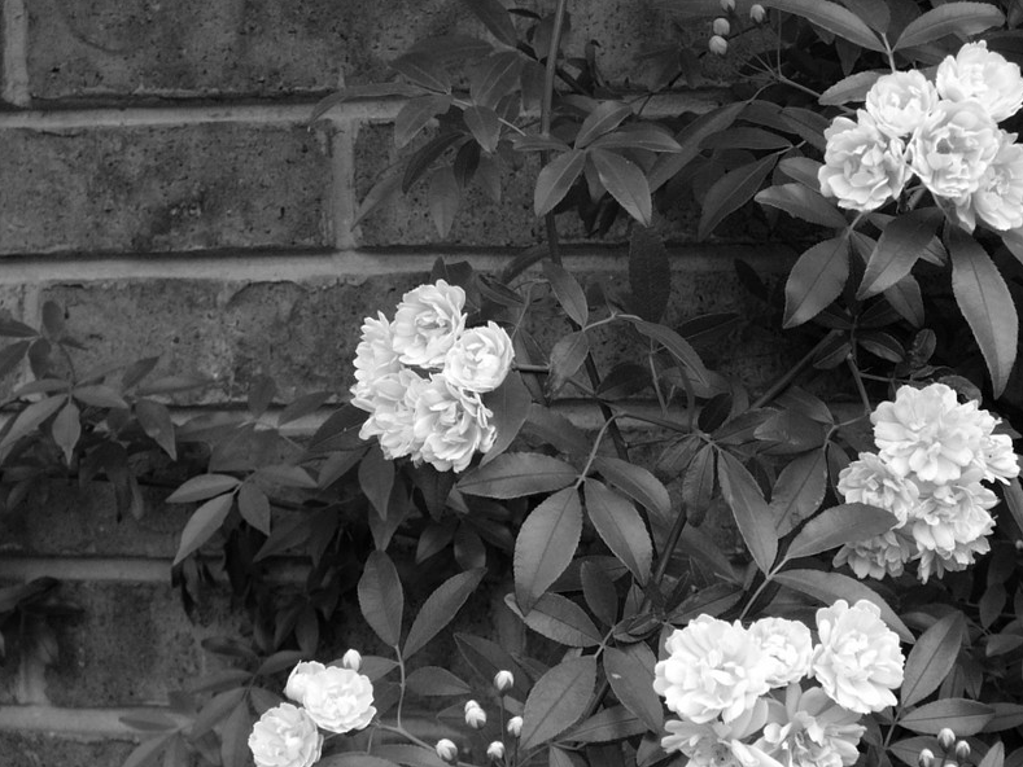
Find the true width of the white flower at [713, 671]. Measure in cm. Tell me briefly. I'd estimate 3.4 cm.
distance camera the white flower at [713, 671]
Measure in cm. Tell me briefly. Its depth is about 43.8 cm.
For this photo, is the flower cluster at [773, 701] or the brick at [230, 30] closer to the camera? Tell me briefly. The flower cluster is closer.
